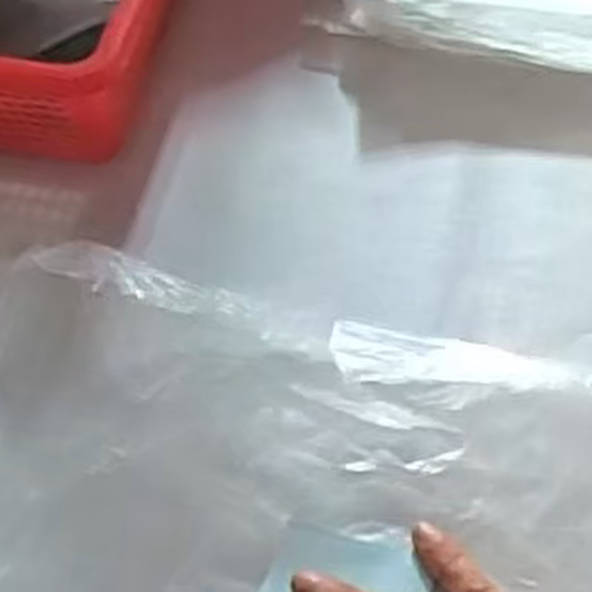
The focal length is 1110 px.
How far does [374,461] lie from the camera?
454 mm

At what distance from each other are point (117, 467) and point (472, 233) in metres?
0.187

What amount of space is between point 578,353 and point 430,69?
0.163m

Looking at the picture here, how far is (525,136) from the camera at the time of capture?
0.541 m

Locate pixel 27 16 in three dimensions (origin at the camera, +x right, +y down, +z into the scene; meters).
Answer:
(-0.135, -0.142, 0.578)

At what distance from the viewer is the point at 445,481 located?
449 millimetres

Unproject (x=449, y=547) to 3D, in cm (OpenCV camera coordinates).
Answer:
(5.9, 9.5, 42.6)

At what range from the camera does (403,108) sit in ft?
1.801

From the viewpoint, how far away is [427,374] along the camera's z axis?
1.512 ft

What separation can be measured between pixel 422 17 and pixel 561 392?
202 millimetres

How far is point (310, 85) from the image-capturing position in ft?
1.859

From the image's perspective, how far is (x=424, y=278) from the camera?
500mm

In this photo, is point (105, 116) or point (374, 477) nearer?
point (374, 477)

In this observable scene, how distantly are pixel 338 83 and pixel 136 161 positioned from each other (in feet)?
0.354

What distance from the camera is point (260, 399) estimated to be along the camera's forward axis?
1.527 feet

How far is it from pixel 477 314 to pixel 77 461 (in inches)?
6.94

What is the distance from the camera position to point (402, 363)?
46.3 centimetres

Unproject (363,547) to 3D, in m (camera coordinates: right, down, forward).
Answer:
(0.027, 0.096, 0.439)

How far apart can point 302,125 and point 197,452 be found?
0.586 ft
